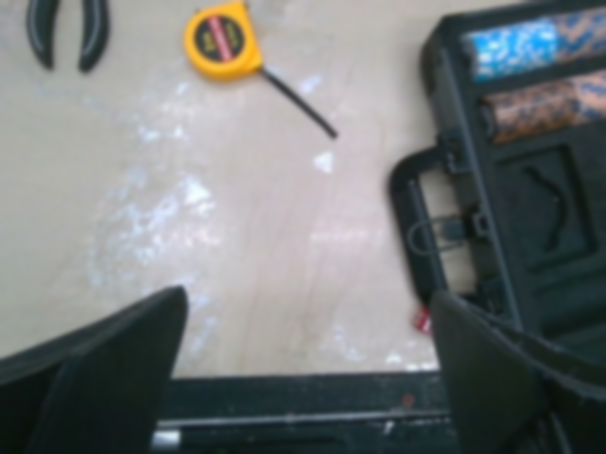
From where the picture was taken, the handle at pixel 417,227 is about 33 cm away.
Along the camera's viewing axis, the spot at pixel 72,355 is 9 cm out.
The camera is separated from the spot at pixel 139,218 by 34 cm.
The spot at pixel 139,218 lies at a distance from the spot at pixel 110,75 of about 12 cm.
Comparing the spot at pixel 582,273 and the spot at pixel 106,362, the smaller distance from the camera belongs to the spot at pixel 106,362.
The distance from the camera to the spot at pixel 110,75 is 35 cm.
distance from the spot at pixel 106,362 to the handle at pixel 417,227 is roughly 28 cm
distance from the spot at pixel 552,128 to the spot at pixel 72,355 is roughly 34 cm
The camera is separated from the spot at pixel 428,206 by 35 cm.
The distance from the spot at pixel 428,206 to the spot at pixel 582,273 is 13 cm.
